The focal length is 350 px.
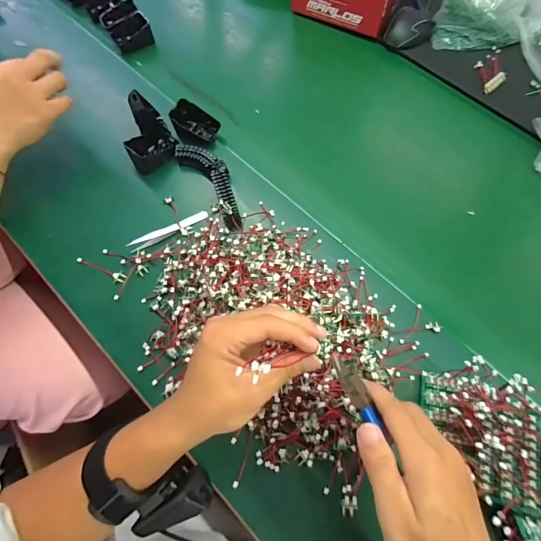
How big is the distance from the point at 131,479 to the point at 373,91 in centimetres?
72.9

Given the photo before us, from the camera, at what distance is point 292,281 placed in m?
0.40

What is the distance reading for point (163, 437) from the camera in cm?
27.6

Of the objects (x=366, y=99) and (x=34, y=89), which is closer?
(x=34, y=89)

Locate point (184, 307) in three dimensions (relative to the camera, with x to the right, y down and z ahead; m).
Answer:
(-0.098, 0.041, 0.429)

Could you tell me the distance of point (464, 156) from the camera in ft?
2.05

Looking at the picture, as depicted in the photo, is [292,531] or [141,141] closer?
[292,531]

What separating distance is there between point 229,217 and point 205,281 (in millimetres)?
93

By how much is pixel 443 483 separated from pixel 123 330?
0.36 meters

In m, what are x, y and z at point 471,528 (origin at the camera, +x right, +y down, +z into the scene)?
(0.132, 0.166, 0.227)

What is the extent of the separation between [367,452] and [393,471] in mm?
20

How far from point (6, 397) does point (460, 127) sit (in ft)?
2.89

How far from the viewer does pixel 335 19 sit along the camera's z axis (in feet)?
2.06

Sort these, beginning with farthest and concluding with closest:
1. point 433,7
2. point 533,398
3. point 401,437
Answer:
point 433,7
point 533,398
point 401,437

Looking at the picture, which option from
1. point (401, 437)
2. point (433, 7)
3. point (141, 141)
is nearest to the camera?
point (401, 437)

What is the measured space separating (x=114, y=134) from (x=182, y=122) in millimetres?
130

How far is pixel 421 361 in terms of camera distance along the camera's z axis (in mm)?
399

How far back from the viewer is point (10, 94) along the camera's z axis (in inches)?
16.89

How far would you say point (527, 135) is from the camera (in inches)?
20.58

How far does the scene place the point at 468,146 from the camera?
2.010ft

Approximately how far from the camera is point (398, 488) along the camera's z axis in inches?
9.18

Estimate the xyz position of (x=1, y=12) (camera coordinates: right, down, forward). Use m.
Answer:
(-0.502, -0.492, 0.671)
